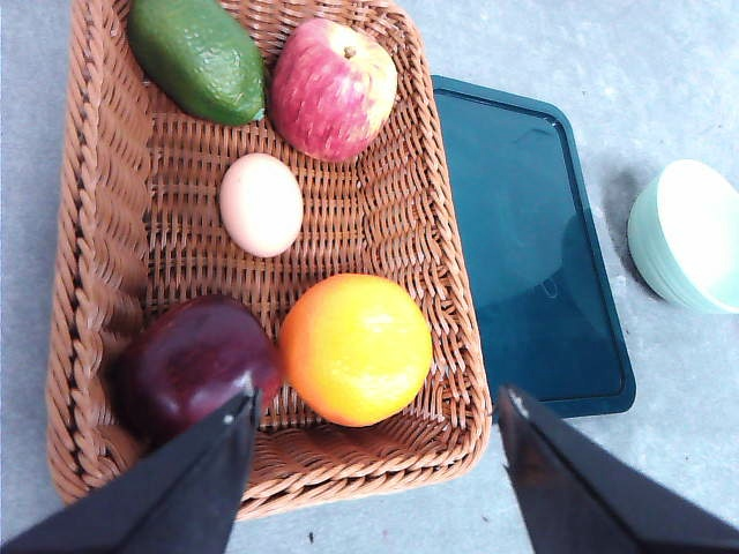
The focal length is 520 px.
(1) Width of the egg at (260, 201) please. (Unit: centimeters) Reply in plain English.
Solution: From the image, the width of the egg at (260, 201) is estimated at 4.3 cm.
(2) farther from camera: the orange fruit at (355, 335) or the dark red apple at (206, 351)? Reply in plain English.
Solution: For the orange fruit at (355, 335) versus the dark red apple at (206, 351), the deeper object is the orange fruit.
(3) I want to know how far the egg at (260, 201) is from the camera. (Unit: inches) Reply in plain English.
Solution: The egg at (260, 201) appears at a camera distance of 10.7 in.
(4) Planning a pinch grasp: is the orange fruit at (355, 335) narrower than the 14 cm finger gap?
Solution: yes
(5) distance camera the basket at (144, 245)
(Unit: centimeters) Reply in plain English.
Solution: The depth of the basket at (144, 245) is 27.2 cm.
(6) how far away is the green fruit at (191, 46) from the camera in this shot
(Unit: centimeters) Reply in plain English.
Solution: The camera sees the green fruit at (191, 46) at a depth of 26.8 cm.
